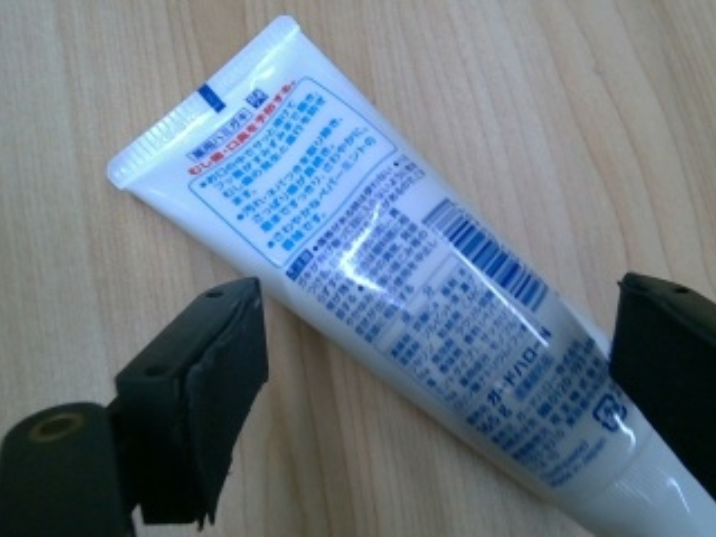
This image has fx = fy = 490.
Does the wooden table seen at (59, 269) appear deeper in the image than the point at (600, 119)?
no
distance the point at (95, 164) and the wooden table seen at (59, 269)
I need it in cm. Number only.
2.8
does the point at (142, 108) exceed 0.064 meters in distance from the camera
yes
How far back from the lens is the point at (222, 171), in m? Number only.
0.120
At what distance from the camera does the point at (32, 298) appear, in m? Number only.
0.123
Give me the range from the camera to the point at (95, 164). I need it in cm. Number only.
12.8
